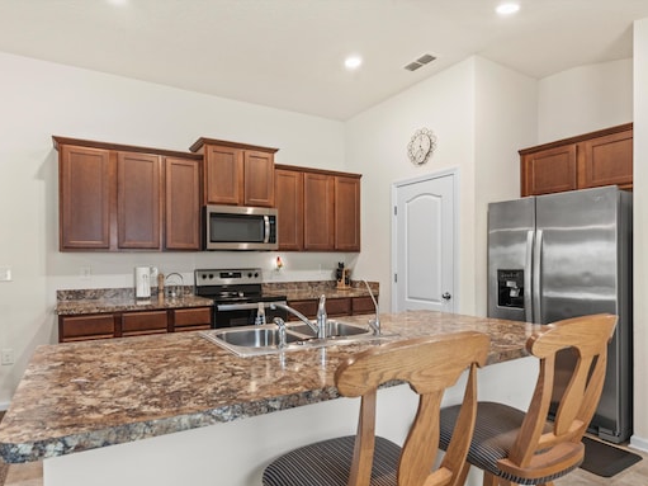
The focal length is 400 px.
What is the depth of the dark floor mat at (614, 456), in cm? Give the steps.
Edge pixels: (582, 439), (641, 459)
True span ~ 41.0 cm
Span in the image = sqrt((641 - 582)**2 + (459 - 439)**2) = 62 px
Distance = focal length * true span / span in the image = 400 * 41.0 / 62 = 264.5 cm
